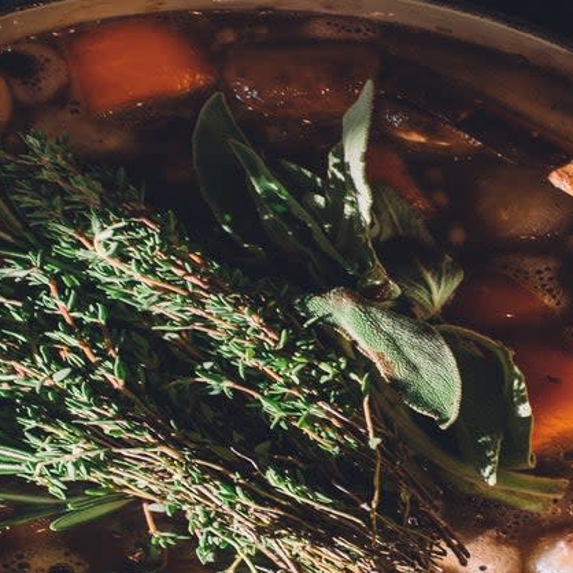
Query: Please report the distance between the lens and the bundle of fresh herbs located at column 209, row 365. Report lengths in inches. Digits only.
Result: 15.9
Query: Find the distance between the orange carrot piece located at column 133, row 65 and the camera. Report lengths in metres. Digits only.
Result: 0.443
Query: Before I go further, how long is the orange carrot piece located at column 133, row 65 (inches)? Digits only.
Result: 1.3
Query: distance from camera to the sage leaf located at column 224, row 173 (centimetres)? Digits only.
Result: 42.4
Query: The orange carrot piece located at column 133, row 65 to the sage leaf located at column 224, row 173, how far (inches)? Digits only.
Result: 1.6
